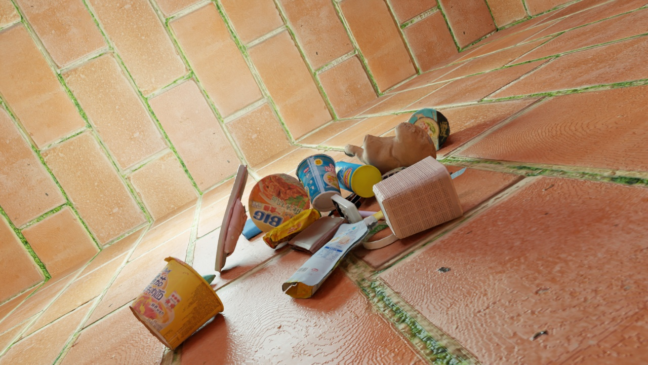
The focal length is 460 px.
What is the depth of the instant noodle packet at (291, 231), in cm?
104.6
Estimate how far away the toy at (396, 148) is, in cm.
105.1
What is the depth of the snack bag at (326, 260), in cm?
79.1
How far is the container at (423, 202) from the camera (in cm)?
75.0
